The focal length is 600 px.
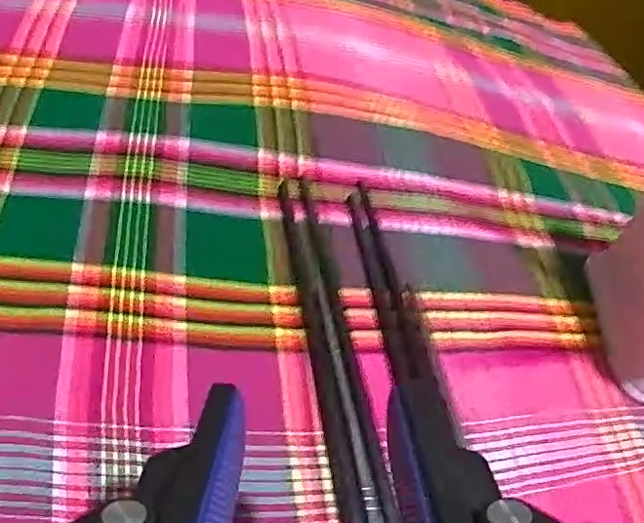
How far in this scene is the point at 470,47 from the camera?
0.47 meters

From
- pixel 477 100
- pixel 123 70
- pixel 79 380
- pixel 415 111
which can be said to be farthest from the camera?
pixel 477 100

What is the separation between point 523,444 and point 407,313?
72mm

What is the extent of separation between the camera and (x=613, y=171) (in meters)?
0.41

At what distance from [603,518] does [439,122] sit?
0.785 ft

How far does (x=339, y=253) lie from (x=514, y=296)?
0.09 m

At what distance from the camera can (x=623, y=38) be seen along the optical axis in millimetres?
1608

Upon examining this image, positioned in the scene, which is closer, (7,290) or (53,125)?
(7,290)

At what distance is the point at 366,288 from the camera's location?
0.25 metres

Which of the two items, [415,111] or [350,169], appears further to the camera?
[415,111]

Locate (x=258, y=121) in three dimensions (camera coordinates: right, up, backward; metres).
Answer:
(-0.032, 0.070, -0.295)

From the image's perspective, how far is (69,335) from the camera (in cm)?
19.1

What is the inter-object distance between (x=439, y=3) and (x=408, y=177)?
298 millimetres

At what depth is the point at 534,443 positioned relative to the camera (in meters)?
0.22

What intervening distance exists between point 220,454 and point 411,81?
1.060 ft

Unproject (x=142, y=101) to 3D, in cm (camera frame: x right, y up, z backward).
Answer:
(-8.9, 7.9, -28.2)

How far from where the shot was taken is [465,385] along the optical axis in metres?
0.23

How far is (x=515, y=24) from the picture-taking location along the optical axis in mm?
563

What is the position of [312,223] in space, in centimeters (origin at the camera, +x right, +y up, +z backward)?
(-0.4, 1.6, -26.2)

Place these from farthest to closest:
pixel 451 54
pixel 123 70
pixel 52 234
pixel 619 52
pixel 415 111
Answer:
pixel 619 52, pixel 451 54, pixel 415 111, pixel 123 70, pixel 52 234

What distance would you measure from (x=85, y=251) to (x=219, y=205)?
0.205 feet

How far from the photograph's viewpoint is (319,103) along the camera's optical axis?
31.9 cm

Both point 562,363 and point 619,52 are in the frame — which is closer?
point 562,363
